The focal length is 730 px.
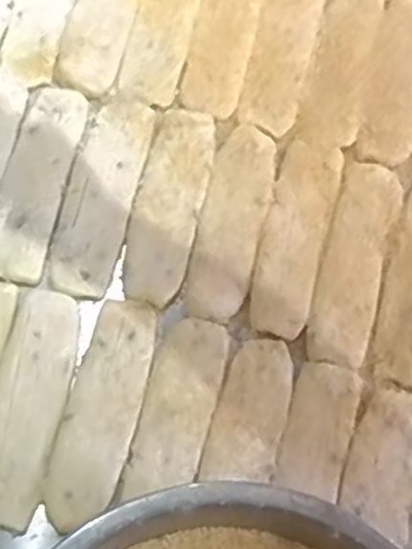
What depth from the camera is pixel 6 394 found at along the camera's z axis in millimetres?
562

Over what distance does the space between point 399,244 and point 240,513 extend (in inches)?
11.59

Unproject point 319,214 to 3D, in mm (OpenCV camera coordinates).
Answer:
(99, -50, 667)

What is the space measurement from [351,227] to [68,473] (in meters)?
0.33

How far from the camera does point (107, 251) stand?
24.78 inches

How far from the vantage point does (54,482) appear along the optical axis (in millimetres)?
536

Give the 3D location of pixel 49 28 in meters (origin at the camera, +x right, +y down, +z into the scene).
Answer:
(-0.145, -0.224, 0.711)

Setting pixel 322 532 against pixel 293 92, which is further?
pixel 293 92

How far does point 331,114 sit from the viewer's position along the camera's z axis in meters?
0.71

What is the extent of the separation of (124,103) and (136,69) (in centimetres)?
3.6

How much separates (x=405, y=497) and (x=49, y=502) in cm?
28.2

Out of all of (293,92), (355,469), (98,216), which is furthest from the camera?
(293,92)

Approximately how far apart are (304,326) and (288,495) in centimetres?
17.7

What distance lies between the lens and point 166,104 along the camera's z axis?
69.8cm

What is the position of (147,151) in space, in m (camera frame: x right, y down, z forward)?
(-0.053, -0.106, 0.671)

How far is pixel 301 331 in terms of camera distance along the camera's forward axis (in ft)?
2.04

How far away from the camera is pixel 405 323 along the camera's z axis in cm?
63.3

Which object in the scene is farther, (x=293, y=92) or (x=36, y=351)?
(x=293, y=92)

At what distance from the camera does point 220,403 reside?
58.4cm

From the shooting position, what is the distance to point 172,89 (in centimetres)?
70.3

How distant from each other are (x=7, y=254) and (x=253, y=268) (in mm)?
209

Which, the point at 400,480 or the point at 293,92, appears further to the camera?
the point at 293,92

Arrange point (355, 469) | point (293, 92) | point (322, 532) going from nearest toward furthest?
point (322, 532)
point (355, 469)
point (293, 92)
